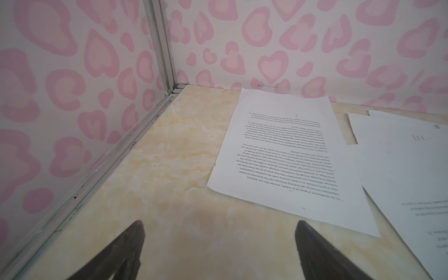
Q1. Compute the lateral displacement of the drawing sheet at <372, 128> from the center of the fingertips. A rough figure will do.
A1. 30 cm right

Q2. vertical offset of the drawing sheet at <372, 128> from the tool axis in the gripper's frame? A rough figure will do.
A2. 3 cm down

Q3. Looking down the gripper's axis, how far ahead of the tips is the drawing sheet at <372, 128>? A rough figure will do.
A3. 22 cm

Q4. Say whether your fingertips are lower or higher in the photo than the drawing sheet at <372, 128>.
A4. lower

